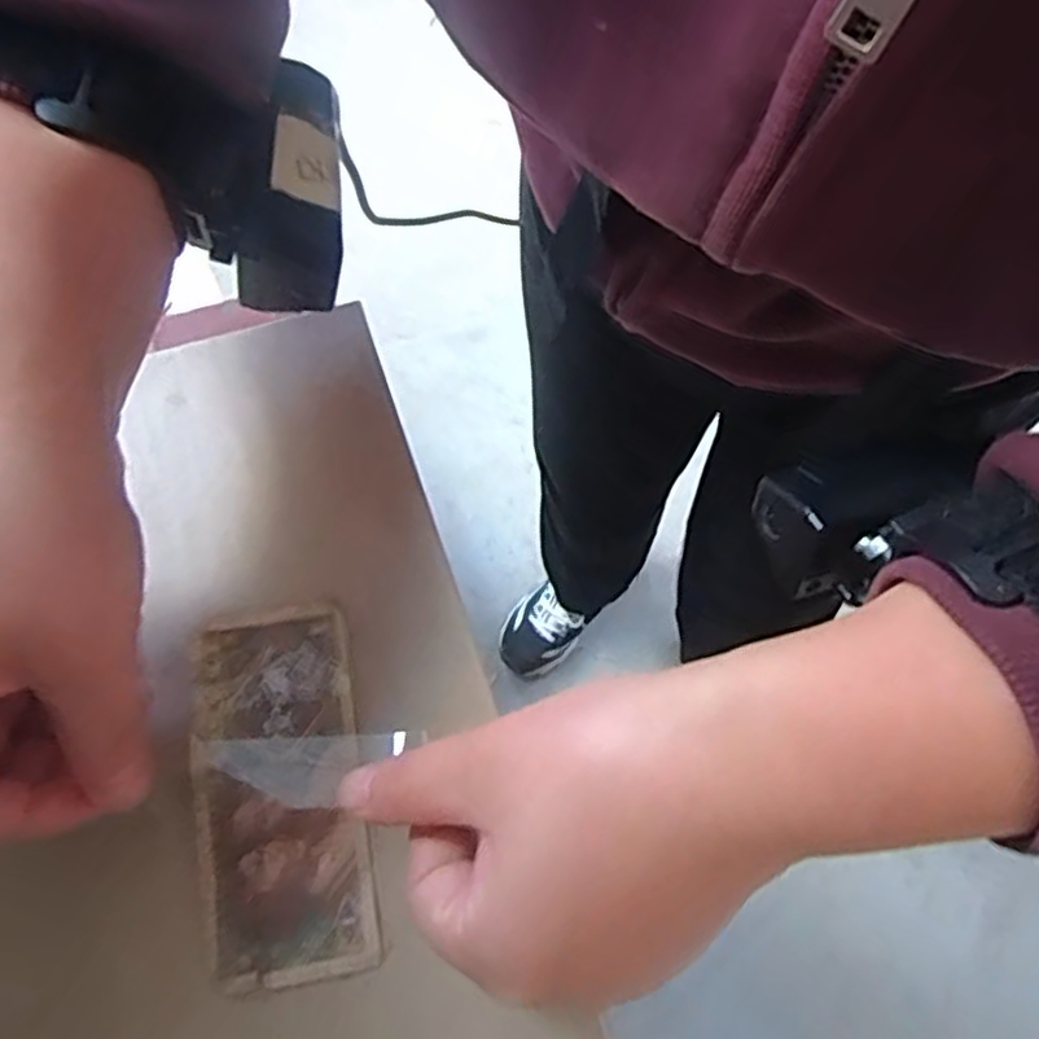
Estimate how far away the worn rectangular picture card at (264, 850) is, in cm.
26.0
